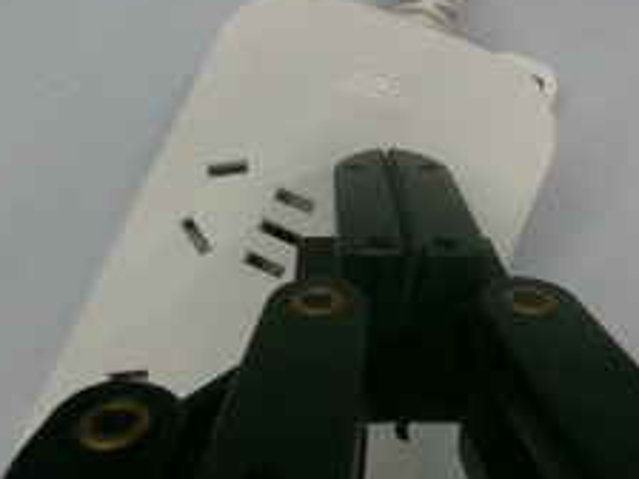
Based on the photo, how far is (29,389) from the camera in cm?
15.2

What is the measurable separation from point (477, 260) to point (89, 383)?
0.263 ft

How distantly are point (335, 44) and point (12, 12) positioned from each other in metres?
0.103

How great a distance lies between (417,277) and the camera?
8.1 cm

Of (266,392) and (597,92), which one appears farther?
(597,92)

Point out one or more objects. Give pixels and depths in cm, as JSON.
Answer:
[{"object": "power strip", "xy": [309, 178], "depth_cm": 11.8}, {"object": "socket", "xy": [229, 215], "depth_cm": 12.0}]

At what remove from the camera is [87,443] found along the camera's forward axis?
58 millimetres

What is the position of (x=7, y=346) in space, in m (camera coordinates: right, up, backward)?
(-0.077, -0.026, -0.155)

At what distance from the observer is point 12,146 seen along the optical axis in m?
0.164

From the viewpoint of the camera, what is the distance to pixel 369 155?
0.116 metres

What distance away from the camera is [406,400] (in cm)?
8.6

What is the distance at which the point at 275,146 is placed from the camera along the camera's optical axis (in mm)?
121

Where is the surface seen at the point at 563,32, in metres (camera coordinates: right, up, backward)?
(0.058, 0.049, -0.145)

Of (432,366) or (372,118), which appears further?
(372,118)

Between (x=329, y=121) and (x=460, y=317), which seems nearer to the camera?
(x=460, y=317)

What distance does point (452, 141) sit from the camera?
114mm

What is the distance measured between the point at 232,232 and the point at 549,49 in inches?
3.44

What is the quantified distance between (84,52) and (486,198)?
0.377 feet
